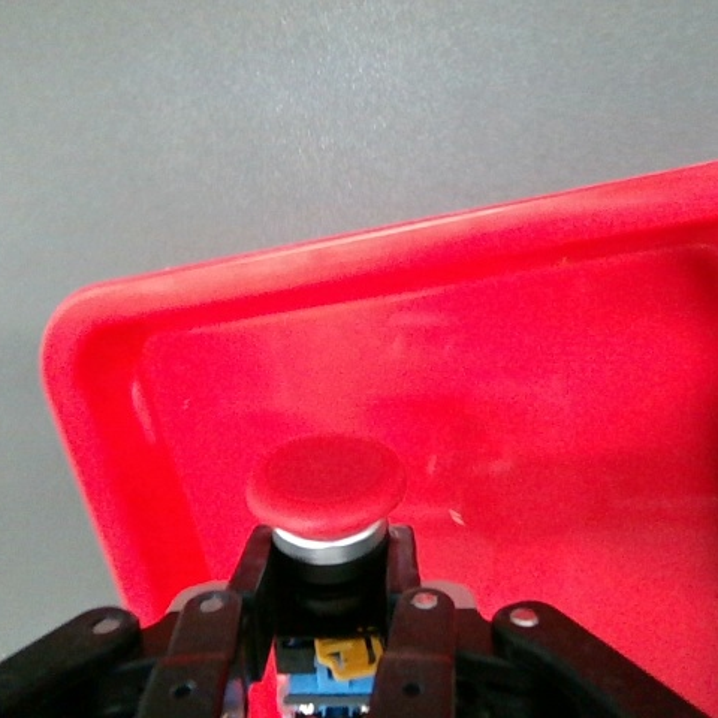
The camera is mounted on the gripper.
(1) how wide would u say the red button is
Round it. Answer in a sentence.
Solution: I'd say 4 cm.
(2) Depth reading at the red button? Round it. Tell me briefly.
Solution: 14 cm or so.
